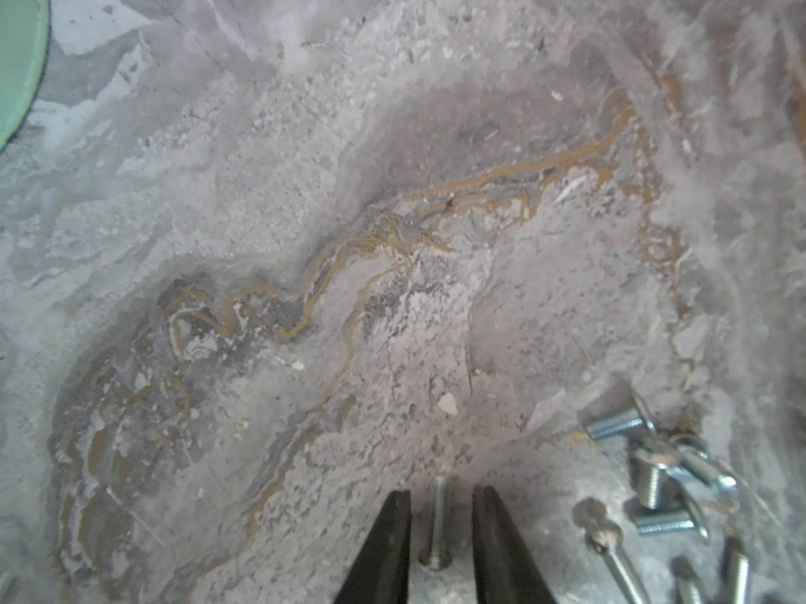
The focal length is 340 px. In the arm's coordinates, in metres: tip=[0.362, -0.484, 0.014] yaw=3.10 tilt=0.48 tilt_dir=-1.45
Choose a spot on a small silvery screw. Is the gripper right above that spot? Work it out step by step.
Small silvery screw: pixel (686, 517)
Where the gripper would land: (442, 500)
Offset right in the image ≈ 0.064 m
Offset up in the image ≈ 0.000 m
Image right, in the arm's axes = (cos(yaw), sin(yaw)) = (cos(3.10), sin(3.10)) = (-0.999, 0.042)
Image up, in the arm's axes = (-sin(yaw), cos(yaw)) = (-0.042, -0.999)
Move = offset right × image right + offset up × image up = 0.064 × (-0.999, 0.042) + 0.000 × (-0.042, -0.999) = (-0.064, 0.003) m
Goal = tip + move = (0.362, -0.484) + (-0.064, 0.003) = (0.298, -0.481) m
Length of the move = √((-0.064)² + 0.003²) = 0.064 m
Lined up (within 0.02 m)? 0.064 ≥ 0.02, so no
